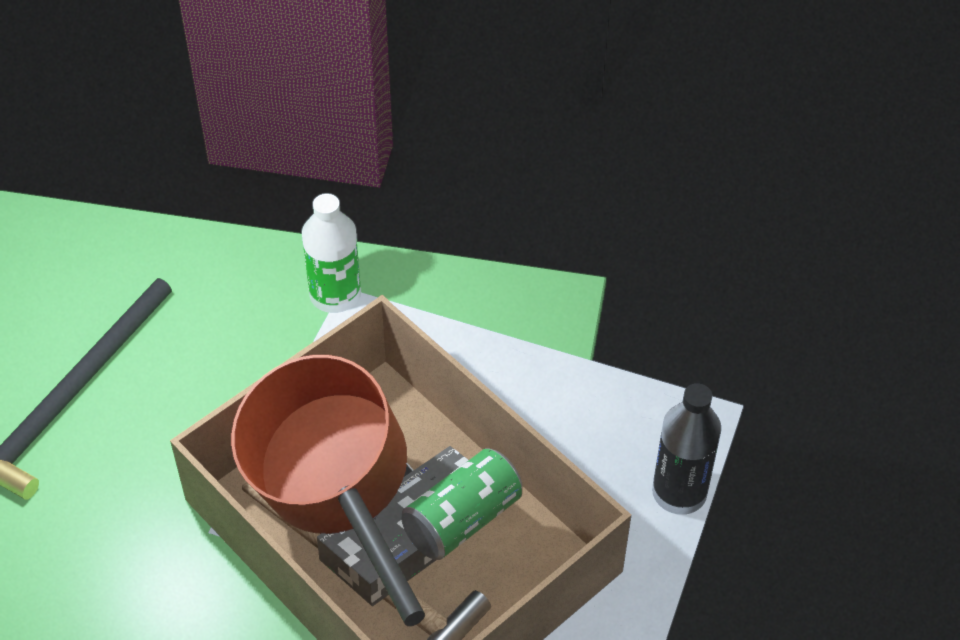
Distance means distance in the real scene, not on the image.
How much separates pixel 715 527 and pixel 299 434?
122.6cm

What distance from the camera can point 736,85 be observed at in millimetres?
3513

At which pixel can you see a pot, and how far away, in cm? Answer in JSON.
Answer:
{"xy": [324, 451], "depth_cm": 177.2}

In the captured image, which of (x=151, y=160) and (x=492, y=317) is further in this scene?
(x=151, y=160)

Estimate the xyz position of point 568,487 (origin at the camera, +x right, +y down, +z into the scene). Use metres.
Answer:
(0.096, 0.181, 1.750)

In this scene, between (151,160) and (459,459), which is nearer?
(459,459)

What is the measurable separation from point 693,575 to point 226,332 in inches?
44.01

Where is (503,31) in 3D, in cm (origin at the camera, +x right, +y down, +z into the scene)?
(5.3, -64.6, 361.7)

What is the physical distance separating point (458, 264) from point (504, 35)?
1.659m

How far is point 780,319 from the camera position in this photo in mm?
3112

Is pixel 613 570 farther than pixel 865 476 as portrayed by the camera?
No

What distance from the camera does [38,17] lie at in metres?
3.637

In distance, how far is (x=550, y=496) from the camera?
1.799m

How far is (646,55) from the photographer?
357.1cm

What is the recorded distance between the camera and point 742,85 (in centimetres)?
351.3

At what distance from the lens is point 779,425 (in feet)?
9.707

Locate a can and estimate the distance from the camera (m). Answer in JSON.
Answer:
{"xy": [462, 503], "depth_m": 1.679}

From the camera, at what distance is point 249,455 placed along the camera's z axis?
173.7 centimetres

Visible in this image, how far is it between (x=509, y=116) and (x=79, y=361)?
169.0 centimetres
